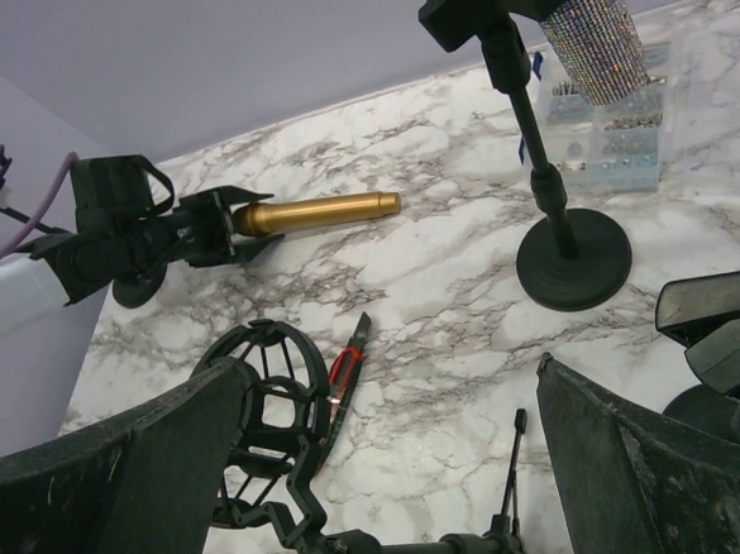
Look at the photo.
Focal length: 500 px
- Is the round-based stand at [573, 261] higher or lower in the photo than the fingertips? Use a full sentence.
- In the photo, the round-based stand at [573, 261] appears higher than the fingertips.
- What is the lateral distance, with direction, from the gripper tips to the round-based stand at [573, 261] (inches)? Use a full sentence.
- The off-center distance of the round-based stand at [573, 261] from the gripper centerline is 6.6 inches to the right.
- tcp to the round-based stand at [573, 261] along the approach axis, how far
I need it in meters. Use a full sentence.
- Moving straight along its axis, the tool tip reaches the level of the round-based stand at [573, 261] after 0.261 meters.
